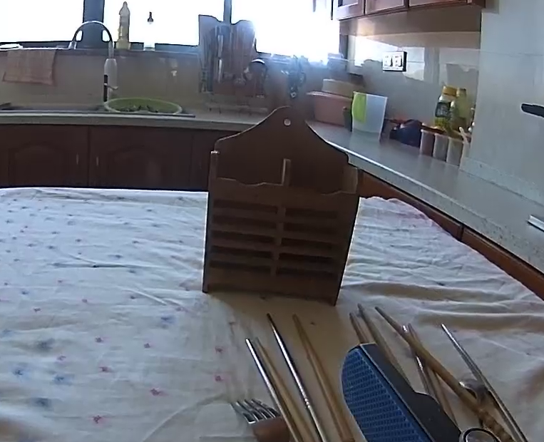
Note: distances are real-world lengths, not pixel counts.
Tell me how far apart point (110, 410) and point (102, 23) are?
80.76 inches

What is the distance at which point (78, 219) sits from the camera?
569 mm

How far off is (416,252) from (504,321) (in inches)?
8.02

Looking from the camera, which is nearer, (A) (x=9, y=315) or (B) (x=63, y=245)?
(A) (x=9, y=315)

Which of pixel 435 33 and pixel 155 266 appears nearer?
pixel 155 266

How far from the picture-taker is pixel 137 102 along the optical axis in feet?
5.462

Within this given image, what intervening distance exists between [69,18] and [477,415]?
223.1 centimetres

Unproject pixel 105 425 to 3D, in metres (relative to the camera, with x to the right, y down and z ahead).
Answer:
(-0.097, 0.128, 0.237)

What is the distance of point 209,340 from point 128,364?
75 mm

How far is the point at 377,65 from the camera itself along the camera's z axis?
6.615 feet

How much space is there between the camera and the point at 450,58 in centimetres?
148.8

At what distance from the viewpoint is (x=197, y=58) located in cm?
191.7

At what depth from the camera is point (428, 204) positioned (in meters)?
0.851

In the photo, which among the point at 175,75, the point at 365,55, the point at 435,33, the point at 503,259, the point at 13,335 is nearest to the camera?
the point at 13,335

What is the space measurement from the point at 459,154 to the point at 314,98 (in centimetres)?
89.0

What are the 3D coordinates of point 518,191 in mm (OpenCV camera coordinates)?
(617, -69, 960)

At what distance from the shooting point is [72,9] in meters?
1.831

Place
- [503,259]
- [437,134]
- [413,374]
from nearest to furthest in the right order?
1. [413,374]
2. [503,259]
3. [437,134]

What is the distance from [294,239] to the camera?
42.8cm

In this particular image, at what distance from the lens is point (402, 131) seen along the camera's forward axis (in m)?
1.595

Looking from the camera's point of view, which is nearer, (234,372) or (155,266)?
(234,372)

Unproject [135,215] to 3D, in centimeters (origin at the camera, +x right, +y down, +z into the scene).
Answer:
(-19.7, -0.8, 61.4)

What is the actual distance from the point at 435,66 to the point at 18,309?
1.669 m
